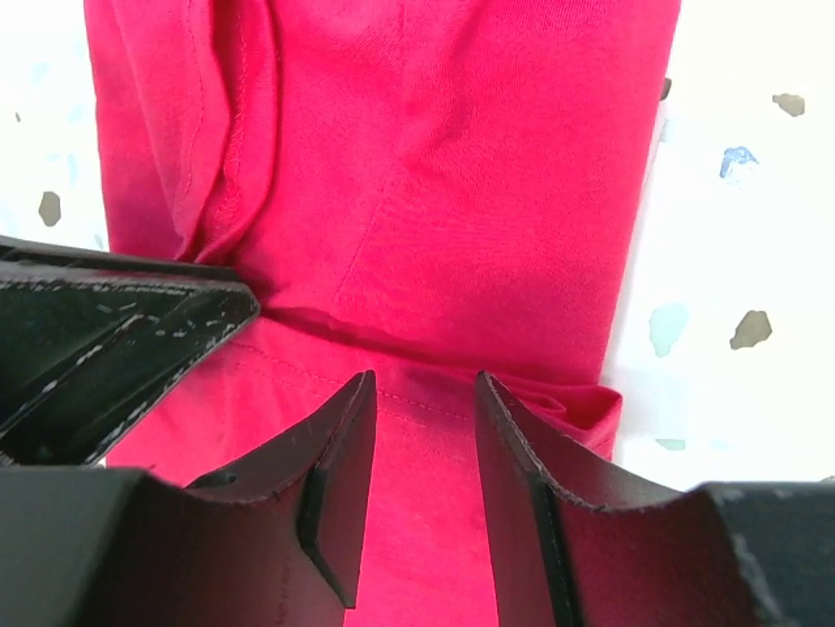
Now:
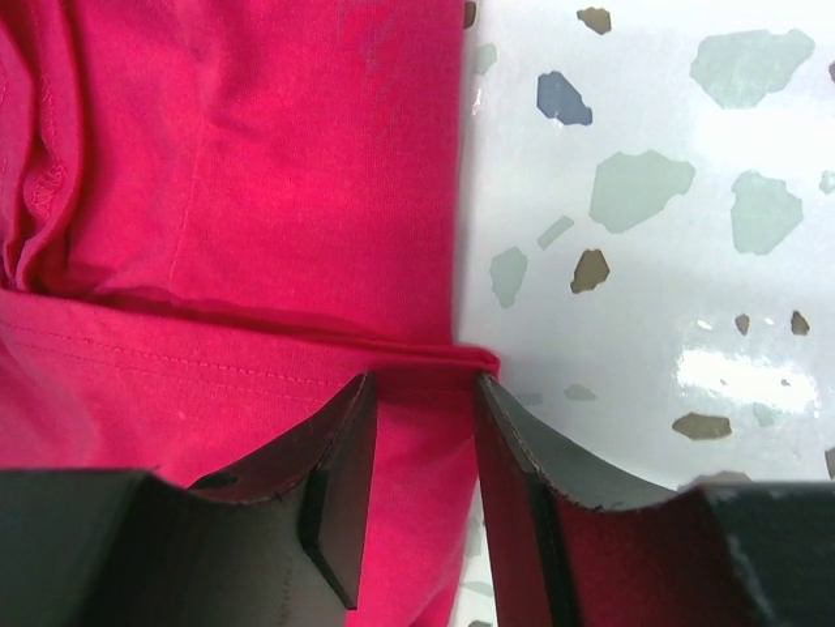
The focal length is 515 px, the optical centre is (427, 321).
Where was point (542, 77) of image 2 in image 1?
[728, 150]
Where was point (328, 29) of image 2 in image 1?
[532, 93]
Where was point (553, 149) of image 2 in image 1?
[730, 216]
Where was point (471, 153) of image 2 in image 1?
[647, 212]
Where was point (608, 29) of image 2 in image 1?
[801, 112]
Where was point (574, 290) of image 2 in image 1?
[733, 346]
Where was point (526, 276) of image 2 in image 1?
[685, 329]
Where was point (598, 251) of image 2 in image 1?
[762, 312]
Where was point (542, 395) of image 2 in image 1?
[685, 441]
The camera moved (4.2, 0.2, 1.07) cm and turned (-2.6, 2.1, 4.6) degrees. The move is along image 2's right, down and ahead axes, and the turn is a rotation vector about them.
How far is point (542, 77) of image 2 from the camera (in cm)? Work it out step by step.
Same point in image 1: (728, 150)
Lens distortion: small
With the camera's turn undone = (728, 150) rotated by (2.6, -2.1, -4.6) degrees = (693, 104)
Disparity in x = 693 - 542 = 151 px
Pixels from centre = 693 - 427 = 266 px
Depth = (focal length · move right - pixels from centre · move ahead) / disparity = (515 · 4.2 - 266 · 1.07) / 151 = (2163 - 284.62) / 151 = 1878.38 / 151 = 12.4 cm
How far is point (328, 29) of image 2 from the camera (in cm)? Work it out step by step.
Same point in image 1: (532, 93)
Lens distortion: small
With the camera's turn undone = (532, 93) rotated by (2.6, -2.1, -4.6) degrees = (495, 59)
Disparity in x = 495 - 328 = 167 px
Pixels from centre = 495 - 427 = 68 px
Depth = (focal length · move right - pixels from centre · move ahead) / disparity = (515 · 4.2 - 68 · 1.07) / 167 = (2163 - 72.76) / 167 = 2090.24 / 167 = 12.5 cm
